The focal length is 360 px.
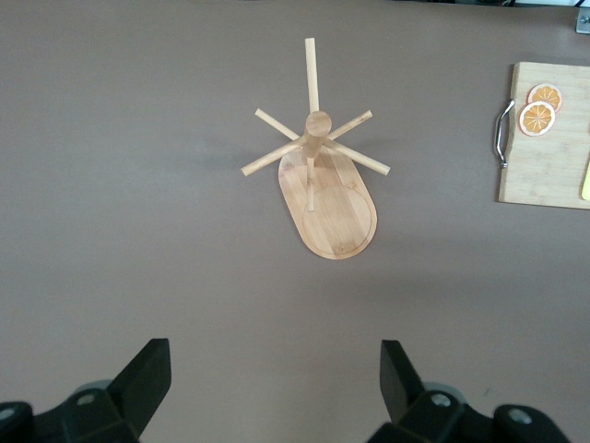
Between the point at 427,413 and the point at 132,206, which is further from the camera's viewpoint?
the point at 132,206

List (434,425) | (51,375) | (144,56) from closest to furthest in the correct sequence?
(434,425), (144,56), (51,375)

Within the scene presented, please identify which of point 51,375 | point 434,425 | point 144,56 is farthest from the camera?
point 51,375

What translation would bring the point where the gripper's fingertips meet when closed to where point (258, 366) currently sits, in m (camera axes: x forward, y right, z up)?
(0.486, -0.061, -0.195)

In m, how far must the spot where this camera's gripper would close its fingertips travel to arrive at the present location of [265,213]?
0.47

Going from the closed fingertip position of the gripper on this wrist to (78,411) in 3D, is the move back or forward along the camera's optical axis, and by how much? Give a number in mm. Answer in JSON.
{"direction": "back", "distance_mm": 62}

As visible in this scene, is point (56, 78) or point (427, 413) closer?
point (427, 413)

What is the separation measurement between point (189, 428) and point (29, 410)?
0.65 m

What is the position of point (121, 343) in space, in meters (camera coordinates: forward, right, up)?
(0.643, -0.320, -0.214)

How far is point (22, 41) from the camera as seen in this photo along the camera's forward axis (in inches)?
23.65

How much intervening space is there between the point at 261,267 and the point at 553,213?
20.92 inches

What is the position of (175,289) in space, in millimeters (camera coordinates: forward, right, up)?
(636, -218, -114)

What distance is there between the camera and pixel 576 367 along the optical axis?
656mm

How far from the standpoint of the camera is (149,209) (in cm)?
62.5

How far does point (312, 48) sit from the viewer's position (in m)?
0.35

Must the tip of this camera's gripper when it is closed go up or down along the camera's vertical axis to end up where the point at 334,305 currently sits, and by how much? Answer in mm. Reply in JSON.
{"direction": "down", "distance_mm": 80}

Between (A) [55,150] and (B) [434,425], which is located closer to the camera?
(B) [434,425]

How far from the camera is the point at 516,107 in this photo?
1.982 feet

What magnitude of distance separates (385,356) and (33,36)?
76.2cm

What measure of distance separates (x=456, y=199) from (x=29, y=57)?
776 mm

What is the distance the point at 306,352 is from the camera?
0.65 meters

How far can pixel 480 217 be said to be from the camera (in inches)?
24.94

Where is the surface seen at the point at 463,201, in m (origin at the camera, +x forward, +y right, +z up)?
(0.631, 0.293, 0.042)

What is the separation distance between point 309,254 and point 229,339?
21.2cm

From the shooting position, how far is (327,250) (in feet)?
2.04

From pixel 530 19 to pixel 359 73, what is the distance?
1.006ft

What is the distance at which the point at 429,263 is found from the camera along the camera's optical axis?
63.8cm
